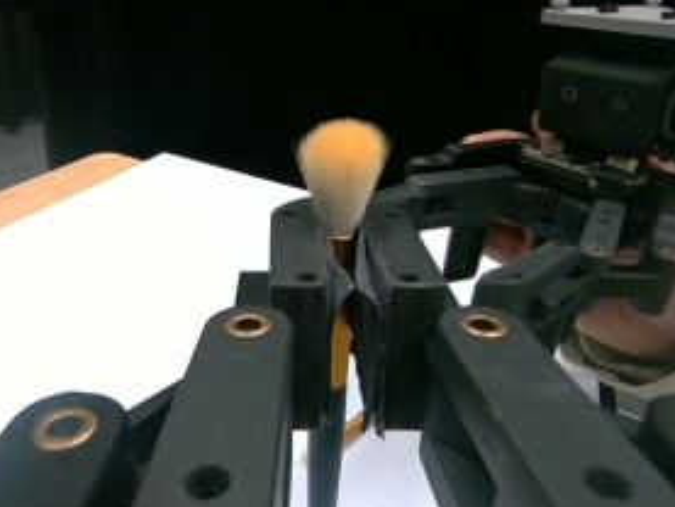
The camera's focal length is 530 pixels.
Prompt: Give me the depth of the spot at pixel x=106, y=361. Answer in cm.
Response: I'd say 33.4 cm.

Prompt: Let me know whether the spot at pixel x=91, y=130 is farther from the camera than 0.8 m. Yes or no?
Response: Yes.

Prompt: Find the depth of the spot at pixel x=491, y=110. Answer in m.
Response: Somewhere near 0.988 m.

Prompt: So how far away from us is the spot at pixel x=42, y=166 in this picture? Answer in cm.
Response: Approximately 212.8 cm.

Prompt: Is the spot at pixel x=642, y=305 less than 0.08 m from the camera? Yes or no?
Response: No.

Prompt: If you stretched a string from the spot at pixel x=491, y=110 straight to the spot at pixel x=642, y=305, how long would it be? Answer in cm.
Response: Approximately 88.0 cm.

